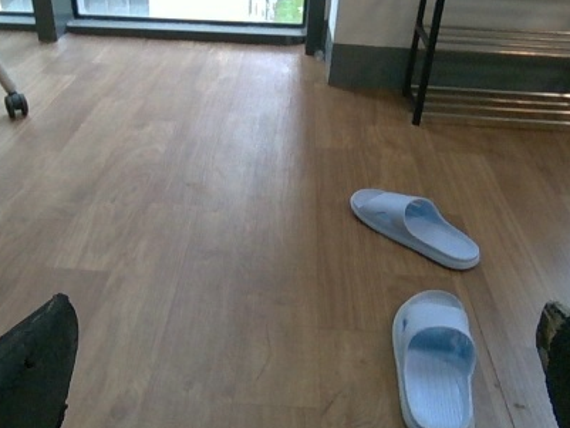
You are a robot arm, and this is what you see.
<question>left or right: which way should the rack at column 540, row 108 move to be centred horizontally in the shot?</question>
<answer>left</answer>
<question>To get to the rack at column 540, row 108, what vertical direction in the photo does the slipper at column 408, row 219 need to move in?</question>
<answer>up</answer>
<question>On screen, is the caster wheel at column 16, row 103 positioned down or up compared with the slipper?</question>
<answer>up</answer>
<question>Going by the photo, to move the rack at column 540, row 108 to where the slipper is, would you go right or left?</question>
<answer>left</answer>
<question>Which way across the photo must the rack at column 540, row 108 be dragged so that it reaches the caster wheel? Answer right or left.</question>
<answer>left</answer>
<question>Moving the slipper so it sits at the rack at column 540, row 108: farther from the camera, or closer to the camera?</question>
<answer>farther</answer>
